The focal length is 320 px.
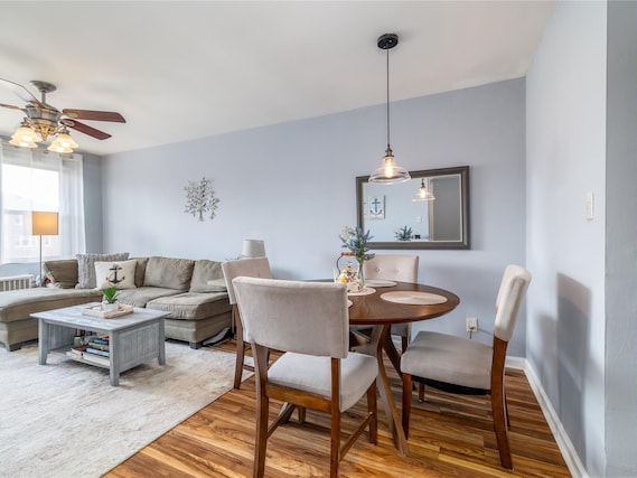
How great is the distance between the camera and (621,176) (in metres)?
1.19

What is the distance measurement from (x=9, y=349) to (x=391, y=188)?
3.95 metres

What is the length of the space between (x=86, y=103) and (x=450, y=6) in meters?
3.21

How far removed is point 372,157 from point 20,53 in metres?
2.86

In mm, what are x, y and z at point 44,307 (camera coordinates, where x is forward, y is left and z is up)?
(3187, 2778, -691)

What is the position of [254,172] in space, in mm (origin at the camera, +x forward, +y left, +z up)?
(3874, 779, 804)

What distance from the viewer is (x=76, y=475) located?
4.82 feet

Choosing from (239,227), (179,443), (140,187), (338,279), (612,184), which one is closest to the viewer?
(612,184)

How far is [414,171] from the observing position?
3017 mm

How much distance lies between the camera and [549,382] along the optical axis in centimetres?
197

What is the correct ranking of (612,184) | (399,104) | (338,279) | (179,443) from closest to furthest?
1. (612,184)
2. (179,443)
3. (338,279)
4. (399,104)

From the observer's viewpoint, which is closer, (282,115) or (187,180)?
(282,115)

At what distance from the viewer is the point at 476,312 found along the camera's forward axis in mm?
2824

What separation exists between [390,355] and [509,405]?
829mm

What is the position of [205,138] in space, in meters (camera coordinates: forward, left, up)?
(4.21, 1.50, 1.34)

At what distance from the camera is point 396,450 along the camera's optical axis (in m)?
1.66

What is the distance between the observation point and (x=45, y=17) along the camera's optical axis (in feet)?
6.07

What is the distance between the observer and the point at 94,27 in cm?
195

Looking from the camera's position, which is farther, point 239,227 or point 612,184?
point 239,227

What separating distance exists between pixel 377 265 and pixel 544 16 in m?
1.97

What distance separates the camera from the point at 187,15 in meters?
1.86

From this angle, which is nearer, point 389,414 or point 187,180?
point 389,414

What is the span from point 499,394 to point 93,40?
3153 millimetres
